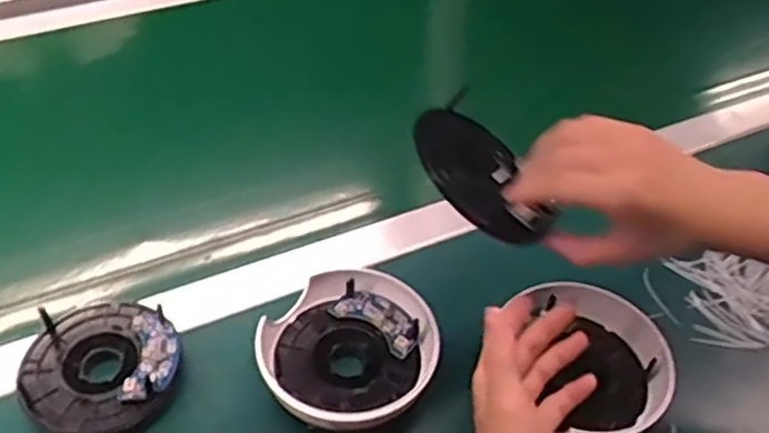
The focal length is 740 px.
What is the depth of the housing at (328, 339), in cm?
49.3
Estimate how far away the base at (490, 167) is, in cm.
45.3
